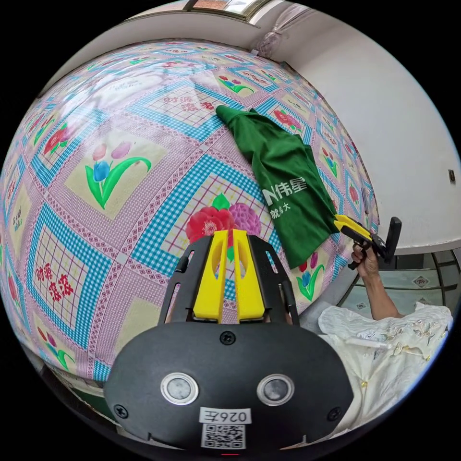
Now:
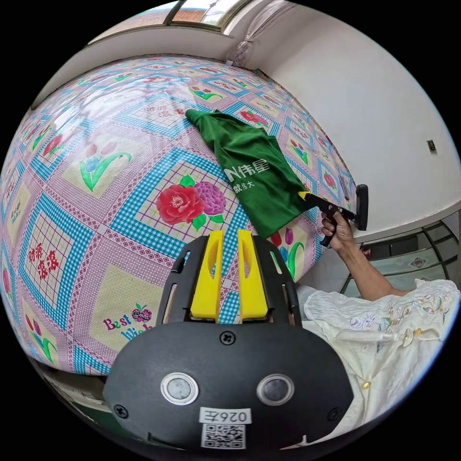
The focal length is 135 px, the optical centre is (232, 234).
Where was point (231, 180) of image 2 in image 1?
[270, 203]
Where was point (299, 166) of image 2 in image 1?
[330, 180]
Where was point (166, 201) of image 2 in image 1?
[197, 228]
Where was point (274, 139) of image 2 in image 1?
[310, 149]
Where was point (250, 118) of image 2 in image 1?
[284, 119]
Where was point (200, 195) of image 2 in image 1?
[235, 220]
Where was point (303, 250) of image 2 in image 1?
[323, 272]
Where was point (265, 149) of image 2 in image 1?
[302, 163]
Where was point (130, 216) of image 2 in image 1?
[156, 245]
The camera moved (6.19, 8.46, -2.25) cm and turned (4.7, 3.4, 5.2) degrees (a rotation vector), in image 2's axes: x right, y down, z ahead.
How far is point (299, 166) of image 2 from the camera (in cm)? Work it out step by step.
In image 1: (330, 180)
Lens distortion: too large to triangulate
Depth ~ 53.6 cm
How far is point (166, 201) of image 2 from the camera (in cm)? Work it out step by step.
In image 1: (197, 228)
Lens distortion: too large to triangulate
Depth ~ 26.1 cm
